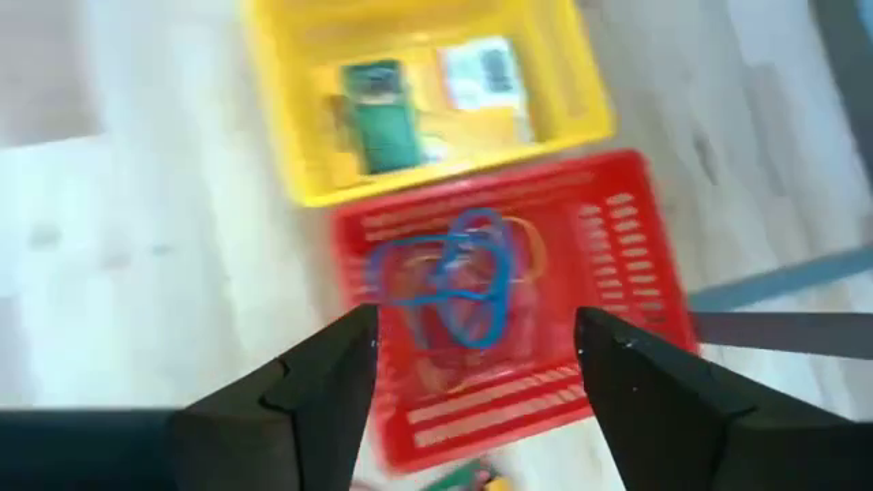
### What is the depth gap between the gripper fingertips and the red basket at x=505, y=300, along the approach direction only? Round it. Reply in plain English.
In the pointing direction, the distance still to close between the jaws and the red basket at x=505, y=300 is 0.11 meters.

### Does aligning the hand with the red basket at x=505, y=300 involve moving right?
yes

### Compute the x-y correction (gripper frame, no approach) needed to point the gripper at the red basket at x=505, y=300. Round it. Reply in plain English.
The sideways and vertical offset from the gripper's axis to the red basket at x=505, y=300 is 0.03 meters to the right and 0.05 meters down.

